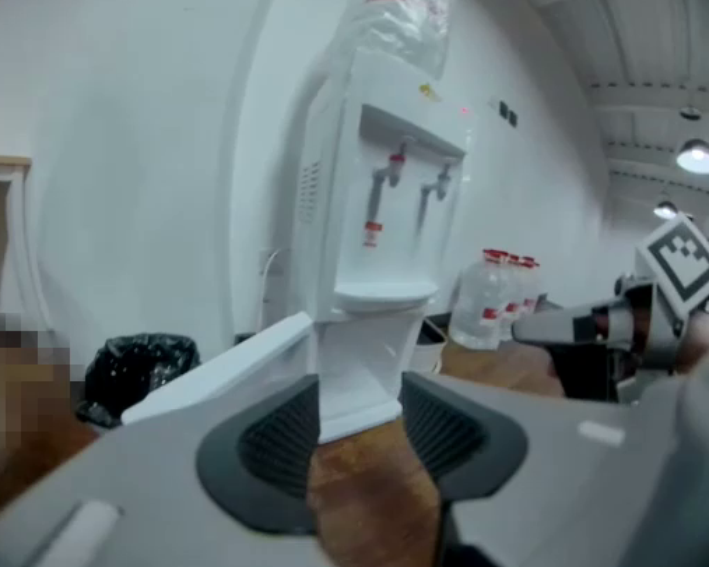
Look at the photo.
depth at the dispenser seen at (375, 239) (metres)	0.365
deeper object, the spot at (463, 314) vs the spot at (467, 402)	spot at (463, 314)
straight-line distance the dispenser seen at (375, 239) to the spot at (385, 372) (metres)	0.409
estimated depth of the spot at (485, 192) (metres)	1.016
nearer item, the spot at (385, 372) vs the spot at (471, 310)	spot at (385, 372)
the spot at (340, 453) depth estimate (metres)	0.467
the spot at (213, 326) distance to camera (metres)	0.440
